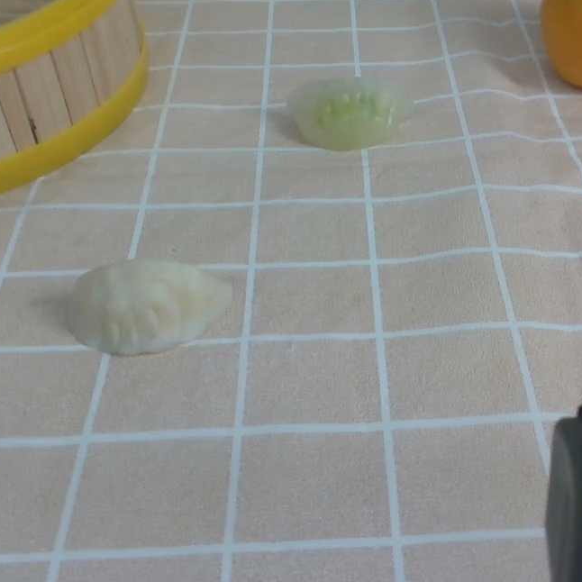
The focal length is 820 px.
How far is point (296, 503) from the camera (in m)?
0.245
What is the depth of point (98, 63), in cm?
36.7
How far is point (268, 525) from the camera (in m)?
0.240
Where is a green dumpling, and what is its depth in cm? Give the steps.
Pixel: (350, 113)
Opposite edges: (293, 118), (412, 110)
Span in the image = sqrt((412 - 293)^2 + (118 - 110)^2) = 119 px
Real span ≈ 5.8 cm
Distance from the camera = focal length * real span / span in the image = 820 * 5.8 / 119 = 40.0 cm
